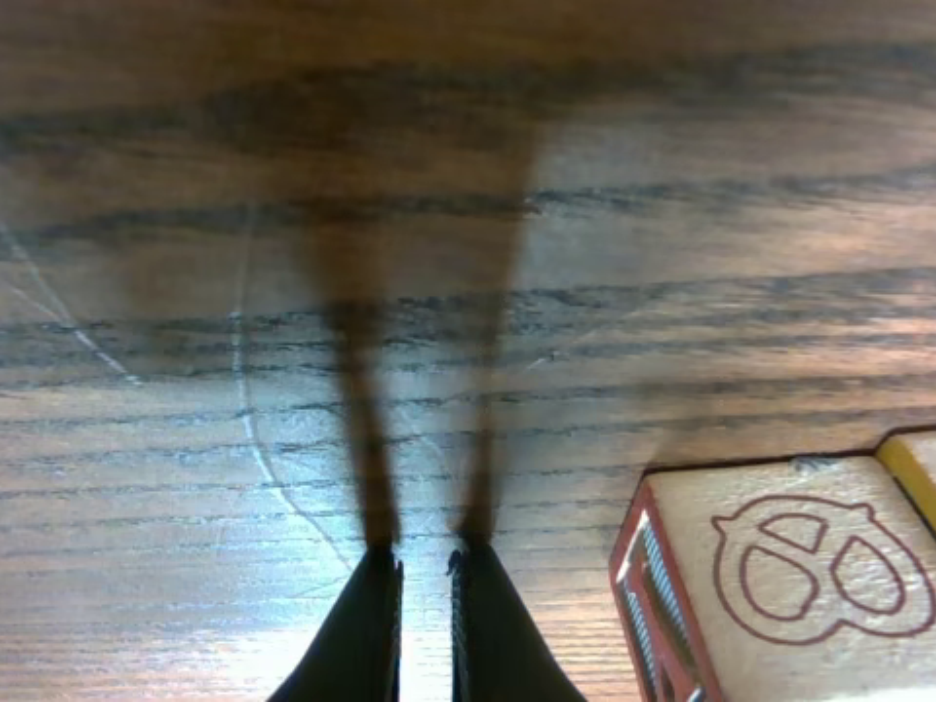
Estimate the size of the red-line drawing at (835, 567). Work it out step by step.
True span ≈ 2.3 cm
Edge pixels: (714, 572), (922, 565)
Span in pixels = sqrt((922 - 714)^2 + (572 - 565)^2) = 208 px
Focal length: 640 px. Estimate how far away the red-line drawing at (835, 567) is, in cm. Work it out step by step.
Depth = focal length * true span / span in pixels = 640 * 2.3 / 208 = 7.1 cm
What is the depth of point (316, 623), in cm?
11.2
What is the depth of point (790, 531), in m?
0.074
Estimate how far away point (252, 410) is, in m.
0.069
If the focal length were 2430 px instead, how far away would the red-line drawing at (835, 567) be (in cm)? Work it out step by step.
Depth = focal length * true span / span in pixels = 2430 * 2.3 / 208 = 26.9 cm
